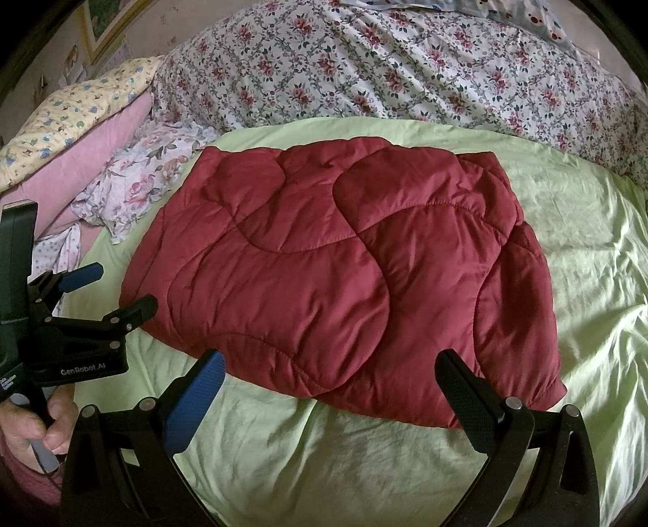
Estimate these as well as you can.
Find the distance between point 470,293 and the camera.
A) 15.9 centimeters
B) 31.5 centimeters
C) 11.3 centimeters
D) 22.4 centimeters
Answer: A
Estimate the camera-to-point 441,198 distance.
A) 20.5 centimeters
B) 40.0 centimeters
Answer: A
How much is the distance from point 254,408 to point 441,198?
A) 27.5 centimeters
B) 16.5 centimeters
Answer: A
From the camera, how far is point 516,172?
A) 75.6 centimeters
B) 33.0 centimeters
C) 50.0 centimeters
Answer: B
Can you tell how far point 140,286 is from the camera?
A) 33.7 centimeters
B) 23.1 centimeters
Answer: B
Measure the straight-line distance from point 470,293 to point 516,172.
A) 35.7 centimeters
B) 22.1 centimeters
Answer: A
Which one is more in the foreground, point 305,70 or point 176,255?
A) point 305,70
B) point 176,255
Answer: B
